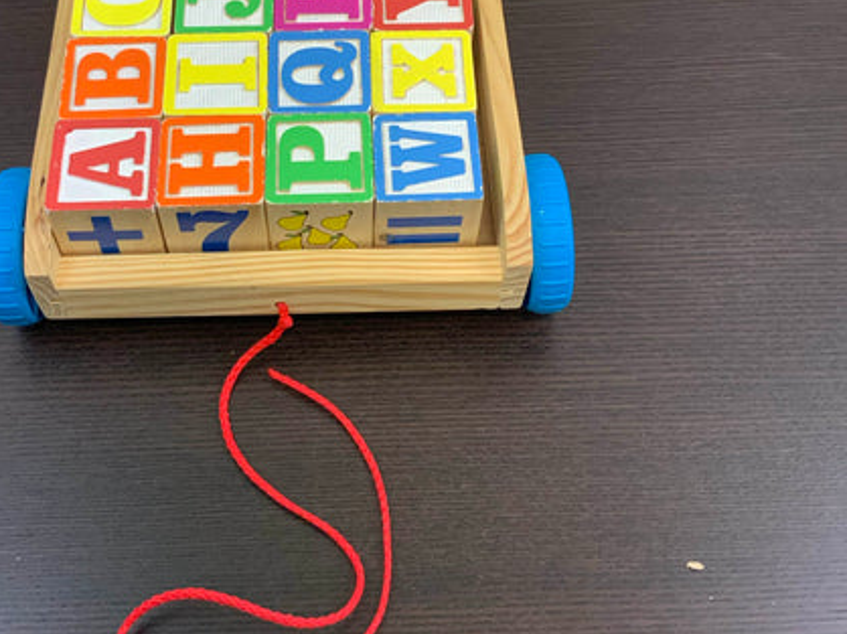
**Tell me how wide the wooden block @ column 211, row 185 is. Give it in inches. Digits only.**
1.4

**Between the red pull string @ column 258, row 606 and the wooden block @ column 211, row 185, what's the distance? Give it in inches. Digits only.**
5.5

**please estimate depth for the wooden block @ column 211, row 185
Give it in inches. Digits only.**
19.8

